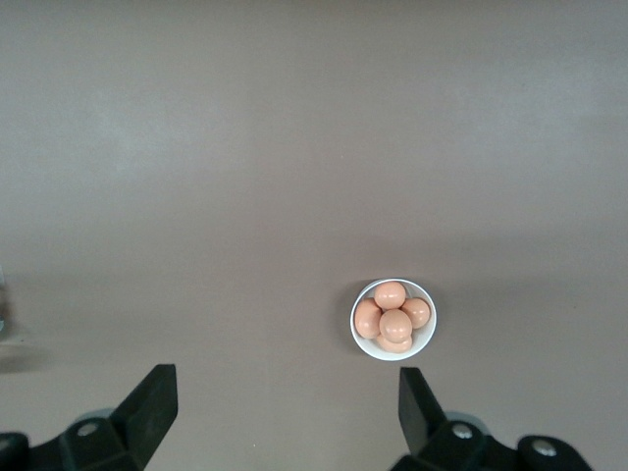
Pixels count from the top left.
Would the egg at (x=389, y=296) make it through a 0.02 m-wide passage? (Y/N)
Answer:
N.
